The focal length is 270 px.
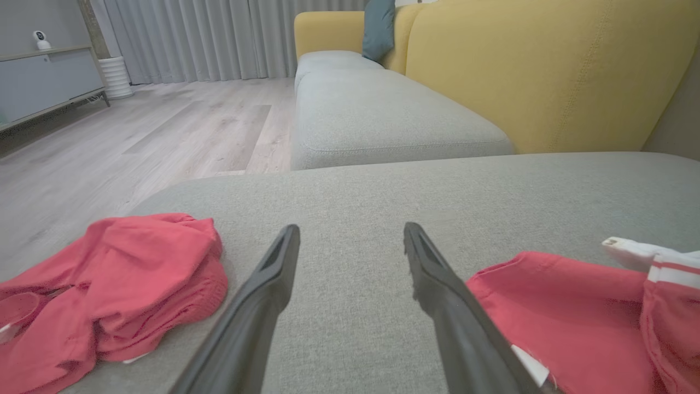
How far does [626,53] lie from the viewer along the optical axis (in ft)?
1.657

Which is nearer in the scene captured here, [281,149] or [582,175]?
[582,175]

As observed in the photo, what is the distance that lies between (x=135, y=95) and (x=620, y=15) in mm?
3664

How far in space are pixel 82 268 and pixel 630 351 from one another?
0.426m

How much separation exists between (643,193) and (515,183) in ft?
0.578

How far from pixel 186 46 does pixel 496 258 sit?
4049 mm

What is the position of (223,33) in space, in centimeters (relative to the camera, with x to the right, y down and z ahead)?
(-149.1, -207.5, 308.6)

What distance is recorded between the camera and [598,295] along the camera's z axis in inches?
7.42

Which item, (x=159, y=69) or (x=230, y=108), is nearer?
(x=230, y=108)

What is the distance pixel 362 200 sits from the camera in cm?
34.7

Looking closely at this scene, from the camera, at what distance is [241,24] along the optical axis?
307.1 centimetres

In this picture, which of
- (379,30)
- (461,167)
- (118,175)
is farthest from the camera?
(379,30)

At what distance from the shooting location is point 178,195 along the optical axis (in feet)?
1.292

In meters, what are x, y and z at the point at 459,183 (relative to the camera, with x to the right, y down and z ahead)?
(0.156, -0.037, 0.379)

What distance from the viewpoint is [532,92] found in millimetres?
649

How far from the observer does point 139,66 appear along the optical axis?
3.131 metres

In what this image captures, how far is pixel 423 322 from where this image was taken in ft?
0.680

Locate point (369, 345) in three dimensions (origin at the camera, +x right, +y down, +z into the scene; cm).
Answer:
(1.4, 10.0, 19.5)

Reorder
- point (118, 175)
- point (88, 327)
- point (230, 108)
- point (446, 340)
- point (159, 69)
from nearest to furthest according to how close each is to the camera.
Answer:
point (446, 340) → point (88, 327) → point (118, 175) → point (230, 108) → point (159, 69)

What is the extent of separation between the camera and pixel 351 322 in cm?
20.9

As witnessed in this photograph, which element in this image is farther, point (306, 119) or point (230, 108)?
point (230, 108)

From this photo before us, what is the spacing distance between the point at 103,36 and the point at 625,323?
4112 mm

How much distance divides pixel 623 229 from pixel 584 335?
0.183 m
